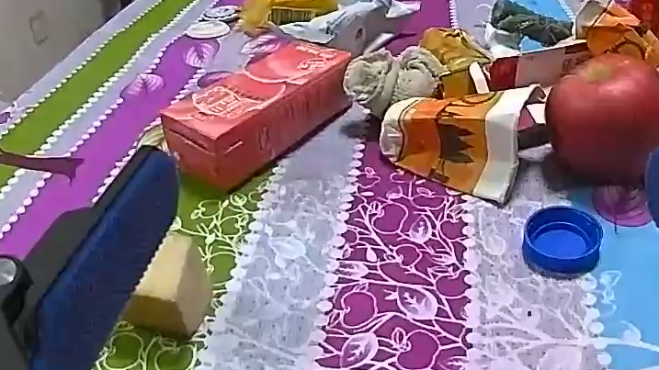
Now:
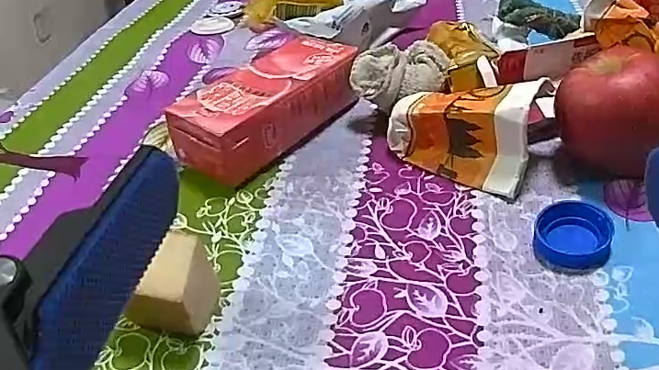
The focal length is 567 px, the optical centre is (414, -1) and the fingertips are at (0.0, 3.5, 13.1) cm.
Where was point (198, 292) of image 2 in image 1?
[191, 293]
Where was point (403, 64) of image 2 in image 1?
[395, 70]
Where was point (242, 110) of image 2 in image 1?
[236, 114]
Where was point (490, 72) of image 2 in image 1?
[482, 79]
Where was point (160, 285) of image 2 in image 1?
[155, 286]
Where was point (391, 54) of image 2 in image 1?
[384, 60]
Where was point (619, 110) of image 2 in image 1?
[609, 117]
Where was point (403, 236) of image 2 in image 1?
[394, 239]
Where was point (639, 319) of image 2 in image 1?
[626, 322]
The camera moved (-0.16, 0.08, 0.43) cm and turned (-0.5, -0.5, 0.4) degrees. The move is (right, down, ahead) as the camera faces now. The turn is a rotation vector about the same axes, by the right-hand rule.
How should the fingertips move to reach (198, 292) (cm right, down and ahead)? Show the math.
Same point in image 1: (191, 293)
Lens distortion: too large to triangulate
Depth by eye ≈ 19.8 cm
Right of the camera ≈ -8.9 cm
Down from the camera ≈ 12.1 cm
Offset = (right, down, depth) - fingertips = (-8.9, 12.1, 19.8) - (0.0, 3.5, 13.1) = (-8.9, 8.6, 6.7) cm
Between the fingers? no
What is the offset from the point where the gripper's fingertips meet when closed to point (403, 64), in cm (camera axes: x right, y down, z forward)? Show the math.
Same point in image 1: (395, 70)
Lens distortion: small
With the camera's turn undone = (395, 70) rotated by (0.5, 0.5, -0.4) degrees = (400, 65)
Shift in x = 400 - 403 = -3 px, too small to triangulate
Depth by eye ≈ 35.2 cm
Right of the camera = (x - centre x) * depth / focal length = (403 - 414) * 35.2 / 567 = -0.7 cm
Down from the camera = (y - centre y) * depth / focal length = (64 - (-1)) * 35.2 / 567 = 4.0 cm
Offset = (right, down, depth) - fingertips = (-0.7, 4.0, 35.2) - (0.0, 3.5, 13.1) = (-0.7, 0.5, 22.1) cm
Between the fingers? no
